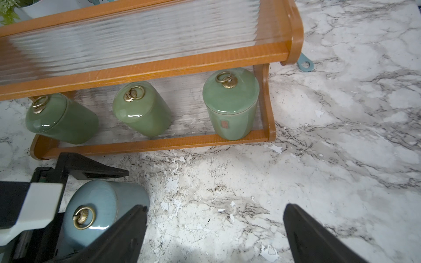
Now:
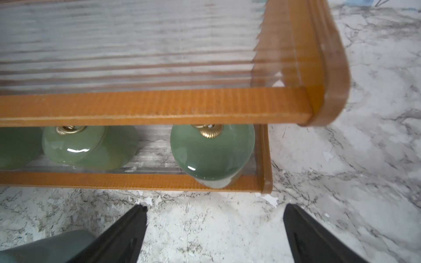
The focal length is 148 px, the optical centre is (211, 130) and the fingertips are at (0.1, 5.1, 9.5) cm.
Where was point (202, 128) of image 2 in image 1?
[224, 82]
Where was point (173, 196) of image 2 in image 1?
[200, 154]
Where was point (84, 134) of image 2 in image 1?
[141, 101]
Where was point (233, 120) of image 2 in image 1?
[246, 62]
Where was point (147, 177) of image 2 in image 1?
[180, 138]
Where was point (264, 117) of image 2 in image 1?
[262, 57]
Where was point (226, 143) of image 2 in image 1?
[240, 90]
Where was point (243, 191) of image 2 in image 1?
[254, 141]
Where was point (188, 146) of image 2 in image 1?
[215, 95]
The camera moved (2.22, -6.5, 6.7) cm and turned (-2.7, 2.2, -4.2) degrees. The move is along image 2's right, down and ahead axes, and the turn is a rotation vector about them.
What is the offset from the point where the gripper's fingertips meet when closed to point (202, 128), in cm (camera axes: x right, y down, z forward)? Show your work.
In image 1: (224, 82)
Lens distortion: small, but non-square pixels can throw off triangulation
Depth by eye ≈ 12.6 cm
Right of the camera = (x - centre x) × depth / focal length = (202 - 211) × 12.6 / 148 = -0.8 cm
Down from the camera = (y - centre y) × depth / focal length = (128 - 130) × 12.6 / 148 = -0.2 cm
From the fingertips = (right, down, depth) - fingertips = (-0.8, -0.2, 12.6) - (0.1, 5.1, 9.5) = (-0.9, -5.3, 3.1) cm
Between the fingers? no
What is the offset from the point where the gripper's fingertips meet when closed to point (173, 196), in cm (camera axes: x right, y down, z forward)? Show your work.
In image 1: (200, 154)
Lens distortion: small
Corrected for the turn = (200, 154) rotated by (2.7, -2.2, 4.2) degrees = (193, 146)
Shift in y = 146 - 196 = -50 px
Pixels from centre = 146 - 130 = 16 px
Depth = (focal length × move down - pixels from centre × move ahead) / shift = (148 × (-6.5) - 16 × 6.7) / (-50) = (-962 - 107.2) / (-50) = -1069.2 / (-50) = 21.4 cm
Right of the camera ≈ -5.5 cm
Down from the camera ≈ 9.0 cm
From the fingertips = (right, down, depth) - fingertips = (-5.5, 9.0, 21.4) - (0.1, 5.1, 9.5) = (-5.6, 3.9, 11.9) cm
Between the fingers? no
